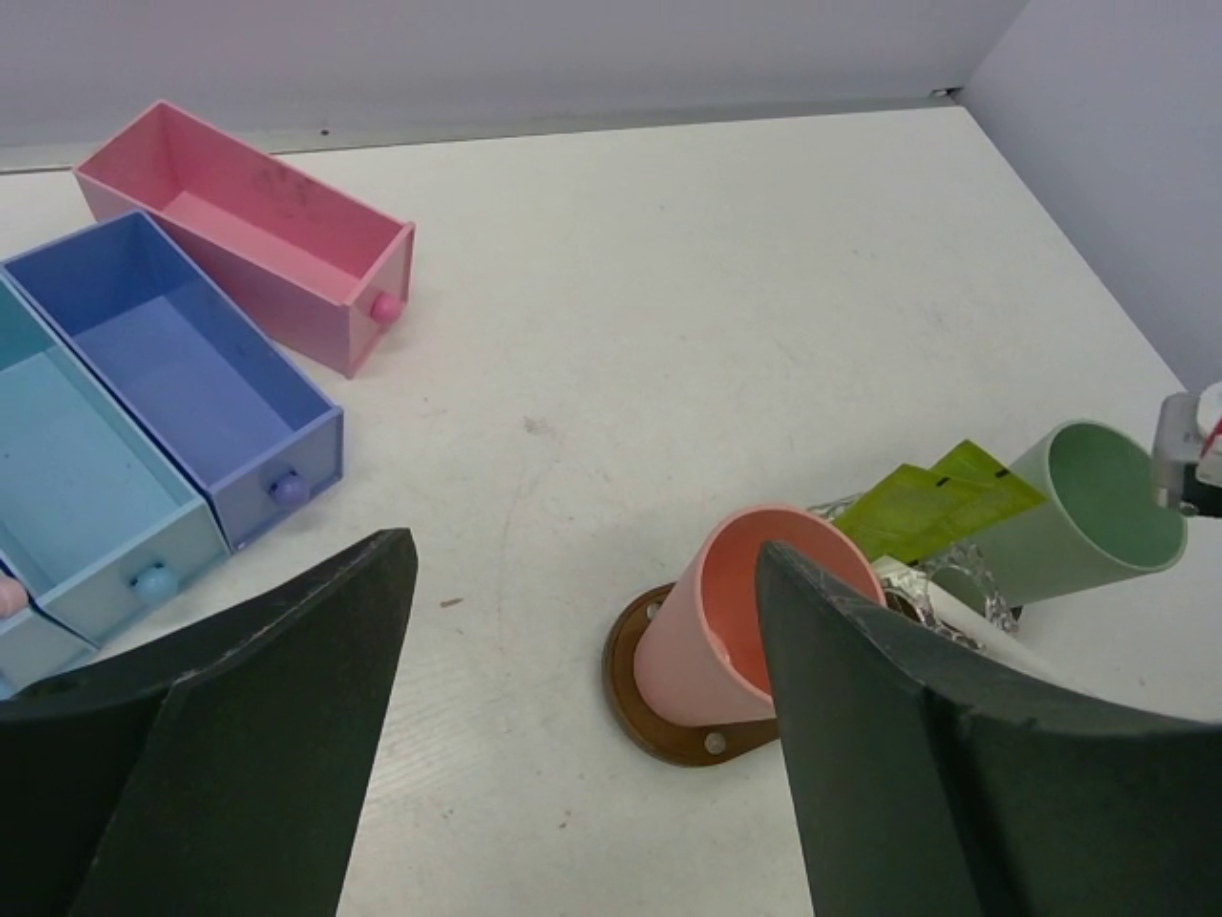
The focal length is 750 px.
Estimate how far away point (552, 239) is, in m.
0.569
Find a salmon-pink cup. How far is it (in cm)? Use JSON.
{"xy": [701, 669], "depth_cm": 30.6}
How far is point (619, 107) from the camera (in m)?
0.680
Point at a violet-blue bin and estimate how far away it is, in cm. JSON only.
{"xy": [167, 342], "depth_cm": 44.1}
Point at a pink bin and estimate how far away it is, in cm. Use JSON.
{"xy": [316, 266], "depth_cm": 48.8}
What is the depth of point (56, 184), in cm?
47.6
